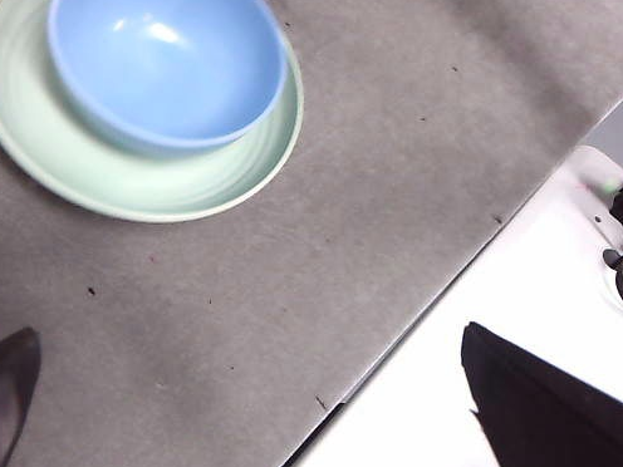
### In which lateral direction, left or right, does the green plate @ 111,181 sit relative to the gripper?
Left, that's it.

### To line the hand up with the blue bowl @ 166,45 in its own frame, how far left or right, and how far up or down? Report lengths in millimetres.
The in-plane displacement from the gripper axis to the blue bowl @ 166,45 amounts to 65 mm to the left and 33 mm up.

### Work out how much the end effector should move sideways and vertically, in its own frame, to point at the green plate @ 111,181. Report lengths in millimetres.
It's 94 mm to the left and 46 mm down in the gripper's frame.

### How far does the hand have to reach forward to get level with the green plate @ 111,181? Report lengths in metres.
0.250 m more.

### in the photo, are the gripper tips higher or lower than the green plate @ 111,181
In the photo, the gripper tips appear lower than the green plate @ 111,181.

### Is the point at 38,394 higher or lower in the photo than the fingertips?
The point at 38,394 is lower in the photo.

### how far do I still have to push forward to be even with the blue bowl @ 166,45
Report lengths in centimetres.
About 32.8 cm.

